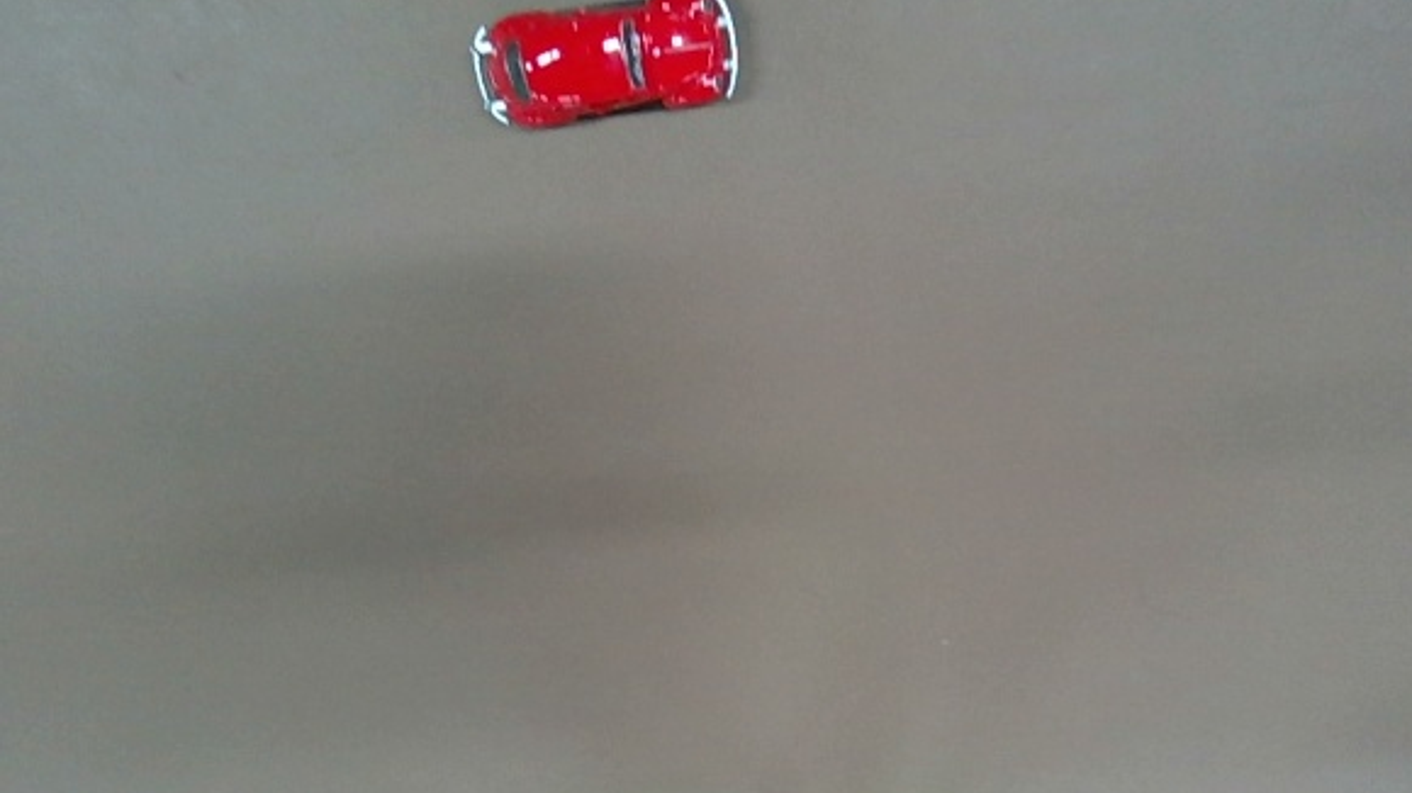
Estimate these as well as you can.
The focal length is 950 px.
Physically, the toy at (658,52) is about 11.9 cm in length.
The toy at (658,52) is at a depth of 40.7 cm.
